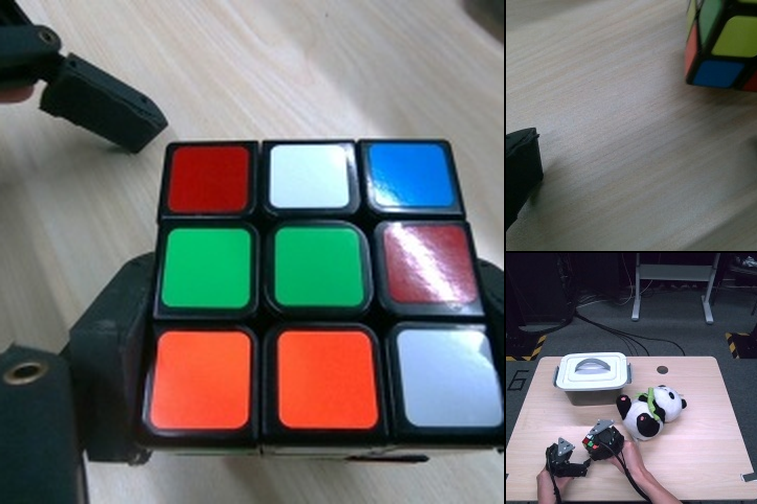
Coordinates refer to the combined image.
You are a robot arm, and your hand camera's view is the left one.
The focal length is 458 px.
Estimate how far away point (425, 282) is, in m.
0.07
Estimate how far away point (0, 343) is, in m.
0.15
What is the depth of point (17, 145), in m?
0.19
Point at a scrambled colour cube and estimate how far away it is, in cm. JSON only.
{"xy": [316, 288], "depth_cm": 6.9}
